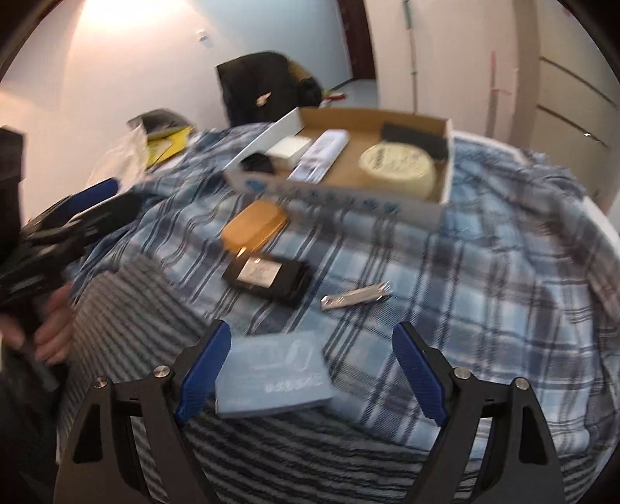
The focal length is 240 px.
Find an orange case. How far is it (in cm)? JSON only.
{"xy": [254, 225], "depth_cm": 21.4}
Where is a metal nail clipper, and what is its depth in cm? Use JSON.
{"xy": [355, 297], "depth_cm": 16.5}
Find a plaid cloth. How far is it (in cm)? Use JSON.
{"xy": [484, 271], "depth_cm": 15.0}
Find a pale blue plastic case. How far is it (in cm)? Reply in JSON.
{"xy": [273, 374], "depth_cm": 11.7}
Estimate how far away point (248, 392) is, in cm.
10.7
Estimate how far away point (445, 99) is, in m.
1.06
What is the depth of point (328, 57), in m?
2.58
